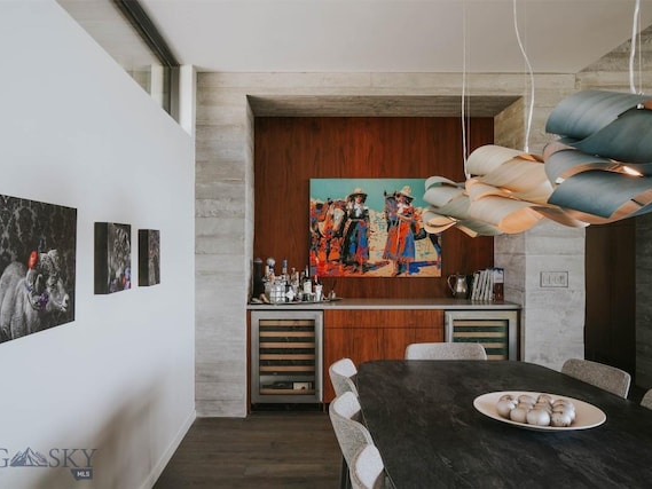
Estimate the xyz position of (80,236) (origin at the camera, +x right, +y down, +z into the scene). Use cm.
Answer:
(-101, -3, 202)

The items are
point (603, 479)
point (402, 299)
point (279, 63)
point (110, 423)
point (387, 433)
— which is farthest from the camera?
point (402, 299)

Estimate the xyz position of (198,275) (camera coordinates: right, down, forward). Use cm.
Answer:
(-109, 26, 418)

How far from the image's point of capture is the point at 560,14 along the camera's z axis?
10.4ft

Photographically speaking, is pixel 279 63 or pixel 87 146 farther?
pixel 279 63

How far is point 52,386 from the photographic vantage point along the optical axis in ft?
5.83

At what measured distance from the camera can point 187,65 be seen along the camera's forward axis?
157 inches

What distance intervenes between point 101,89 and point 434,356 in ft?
8.02

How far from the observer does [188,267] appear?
3.98 m

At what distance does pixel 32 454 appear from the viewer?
1658mm

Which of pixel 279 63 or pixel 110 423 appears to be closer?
pixel 110 423

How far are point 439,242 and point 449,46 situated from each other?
191 cm

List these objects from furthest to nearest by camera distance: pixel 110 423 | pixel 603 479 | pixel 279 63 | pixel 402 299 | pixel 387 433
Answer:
pixel 402 299
pixel 279 63
pixel 110 423
pixel 387 433
pixel 603 479

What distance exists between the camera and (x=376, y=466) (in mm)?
1475

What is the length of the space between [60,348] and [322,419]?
8.85 feet

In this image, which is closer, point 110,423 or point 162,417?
point 110,423

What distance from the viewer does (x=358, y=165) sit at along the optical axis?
491 cm

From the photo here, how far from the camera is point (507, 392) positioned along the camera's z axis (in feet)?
7.31

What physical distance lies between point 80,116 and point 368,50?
237cm

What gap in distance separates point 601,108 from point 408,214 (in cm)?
387

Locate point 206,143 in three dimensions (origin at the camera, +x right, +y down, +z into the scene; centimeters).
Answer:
(-103, -87, 421)

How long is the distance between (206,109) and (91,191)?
229 cm

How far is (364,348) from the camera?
426cm
